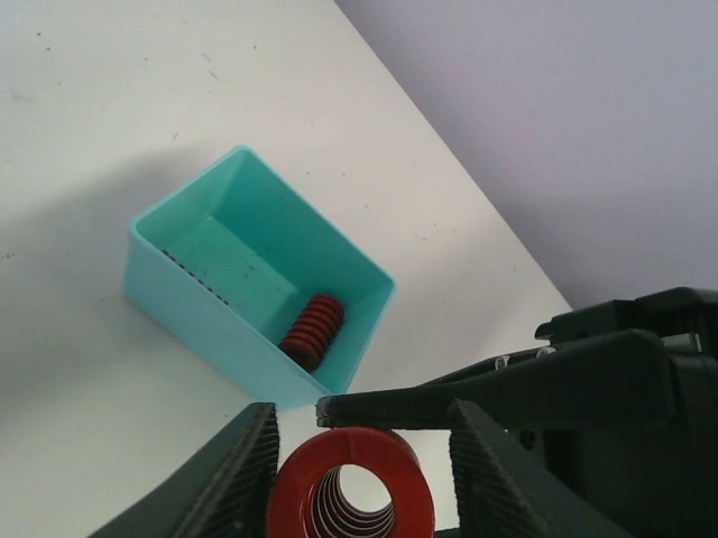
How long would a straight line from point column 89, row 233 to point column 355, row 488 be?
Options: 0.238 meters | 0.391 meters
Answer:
0.238 meters
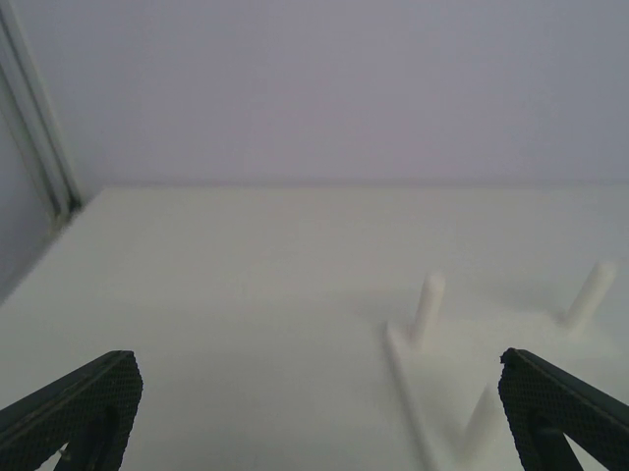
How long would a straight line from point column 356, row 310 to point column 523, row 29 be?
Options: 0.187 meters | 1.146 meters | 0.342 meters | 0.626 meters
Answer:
0.342 meters
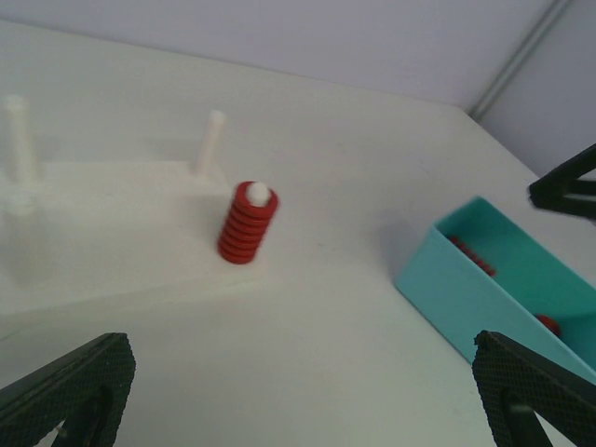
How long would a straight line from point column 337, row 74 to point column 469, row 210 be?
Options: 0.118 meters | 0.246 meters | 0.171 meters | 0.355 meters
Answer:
0.355 meters
